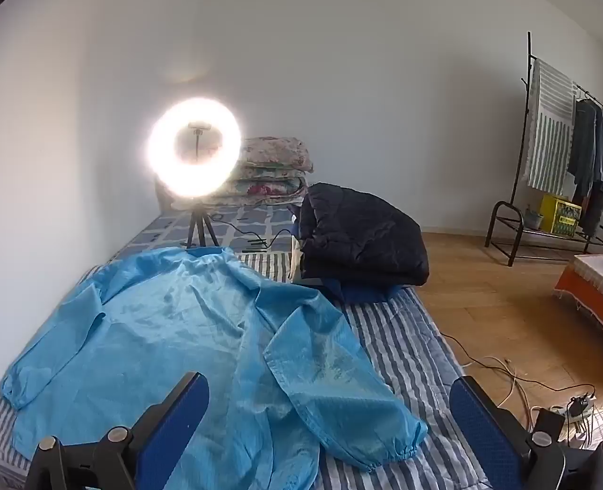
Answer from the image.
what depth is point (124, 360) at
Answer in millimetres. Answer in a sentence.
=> From the lens, point (124, 360) is about 442 mm away.
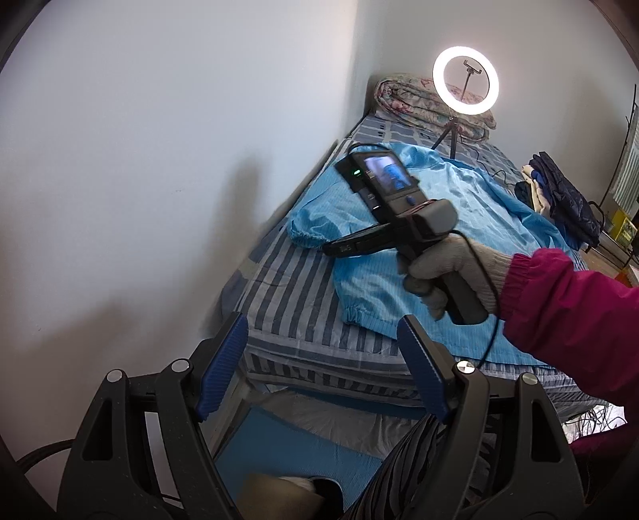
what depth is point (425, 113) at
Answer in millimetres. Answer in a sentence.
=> From the lens, point (425, 113) is about 1119 mm away.
